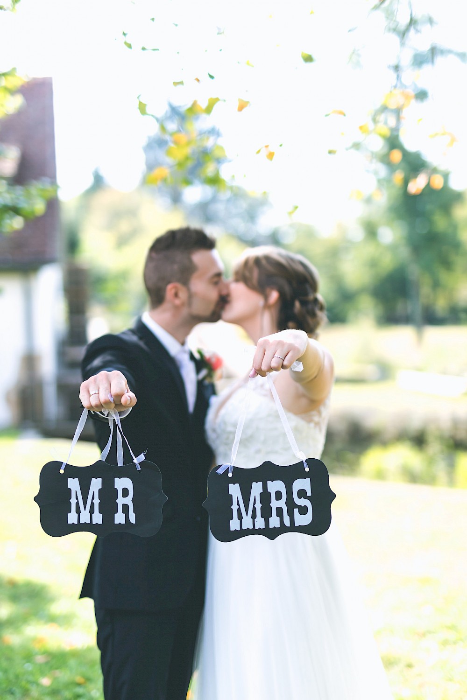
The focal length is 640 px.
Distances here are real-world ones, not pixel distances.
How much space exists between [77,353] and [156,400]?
1366 centimetres

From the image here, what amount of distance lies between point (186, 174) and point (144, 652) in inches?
162

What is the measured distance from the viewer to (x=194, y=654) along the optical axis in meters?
2.91

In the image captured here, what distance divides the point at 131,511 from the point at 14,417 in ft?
41.4

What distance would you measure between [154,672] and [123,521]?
2.72 ft

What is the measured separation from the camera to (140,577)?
254cm

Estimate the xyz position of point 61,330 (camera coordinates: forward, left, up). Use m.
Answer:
(18.12, 4.83, 0.56)

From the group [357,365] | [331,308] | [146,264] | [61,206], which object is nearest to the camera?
[146,264]

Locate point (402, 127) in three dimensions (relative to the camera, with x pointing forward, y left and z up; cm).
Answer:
(434, -114, 150)

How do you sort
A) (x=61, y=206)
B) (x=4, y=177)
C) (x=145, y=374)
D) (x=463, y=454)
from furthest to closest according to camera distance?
(x=61, y=206) > (x=463, y=454) > (x=4, y=177) > (x=145, y=374)

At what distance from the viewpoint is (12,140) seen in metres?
15.9

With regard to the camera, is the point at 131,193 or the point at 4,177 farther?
the point at 131,193

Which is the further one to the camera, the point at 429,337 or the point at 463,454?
the point at 429,337

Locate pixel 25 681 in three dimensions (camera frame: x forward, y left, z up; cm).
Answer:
(405, 131, -209)

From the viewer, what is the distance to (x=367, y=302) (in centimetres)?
3556

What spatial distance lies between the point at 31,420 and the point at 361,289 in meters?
25.0

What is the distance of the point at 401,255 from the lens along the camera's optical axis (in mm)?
27391

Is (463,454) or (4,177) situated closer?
(4,177)

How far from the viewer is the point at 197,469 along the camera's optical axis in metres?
2.85

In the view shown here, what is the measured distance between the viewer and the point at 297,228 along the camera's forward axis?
143ft

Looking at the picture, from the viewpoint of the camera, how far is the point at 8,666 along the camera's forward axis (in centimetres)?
423

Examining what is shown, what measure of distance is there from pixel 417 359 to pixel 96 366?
79.4ft

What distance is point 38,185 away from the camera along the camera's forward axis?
5578mm
